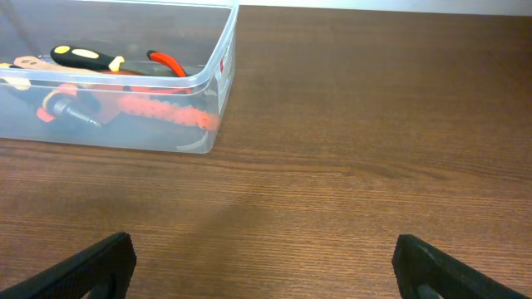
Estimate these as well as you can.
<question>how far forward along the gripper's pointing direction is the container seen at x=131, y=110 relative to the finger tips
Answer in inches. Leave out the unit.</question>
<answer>6.0</answer>
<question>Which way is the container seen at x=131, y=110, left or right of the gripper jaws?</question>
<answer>left</answer>
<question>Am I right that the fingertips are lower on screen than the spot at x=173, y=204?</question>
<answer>yes</answer>
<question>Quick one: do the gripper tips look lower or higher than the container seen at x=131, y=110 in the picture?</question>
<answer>lower</answer>
